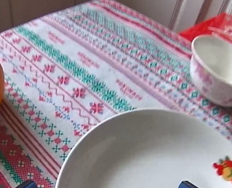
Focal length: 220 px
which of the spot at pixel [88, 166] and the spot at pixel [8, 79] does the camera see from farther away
It's the spot at pixel [8, 79].
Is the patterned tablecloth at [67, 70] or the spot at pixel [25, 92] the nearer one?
Looks like the spot at pixel [25, 92].
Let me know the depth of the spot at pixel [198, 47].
It's 11.1 in away.
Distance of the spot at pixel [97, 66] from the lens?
Somewhere near 11.3 in.
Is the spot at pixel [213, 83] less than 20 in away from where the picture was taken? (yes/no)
yes
